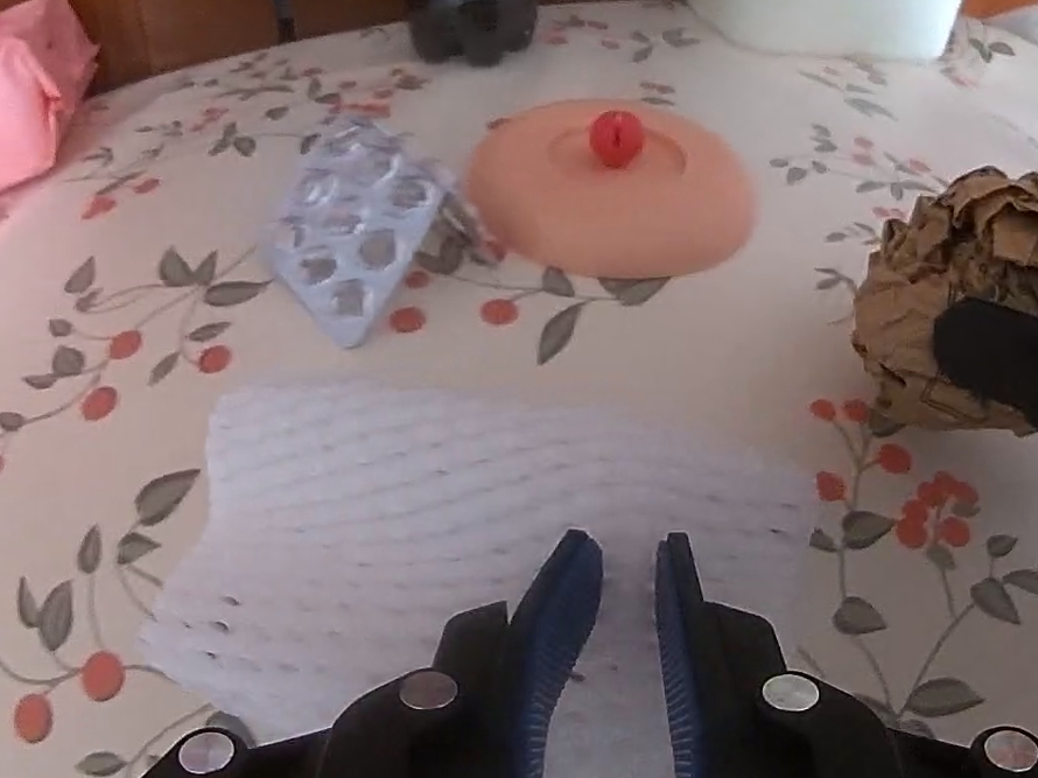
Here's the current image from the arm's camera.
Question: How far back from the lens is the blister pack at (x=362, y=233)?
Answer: 7 inches

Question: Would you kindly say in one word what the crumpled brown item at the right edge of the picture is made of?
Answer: Paper

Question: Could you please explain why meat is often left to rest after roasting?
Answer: Resting helps the meat keep its juices when it is cut.

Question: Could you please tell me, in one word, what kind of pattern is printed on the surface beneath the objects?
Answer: Floral

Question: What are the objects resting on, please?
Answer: A table with a tablecloth

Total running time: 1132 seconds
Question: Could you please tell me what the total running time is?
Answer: The total running time is 1132 seconds.

